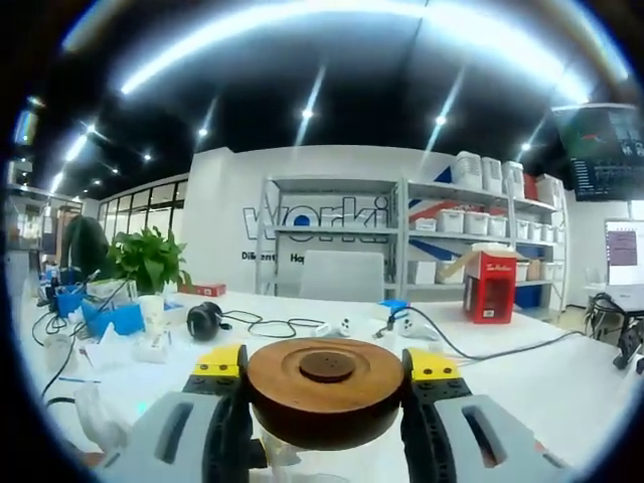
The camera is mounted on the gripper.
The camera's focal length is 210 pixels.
camera to the spot at pixel [448, 368] longer than camera to the spot at pixel [247, 277]?
Nope

What's the range from the camera to the spot at pixel [149, 221]?
The spot at pixel [149, 221] lies at roughly 3.34 metres from the camera.

I need to know which is nearer the camera, the spot at pixel [229, 229] or the spot at pixel [428, 303].
Of the spot at pixel [229, 229] and the spot at pixel [428, 303], the shallower in depth is the spot at pixel [428, 303].

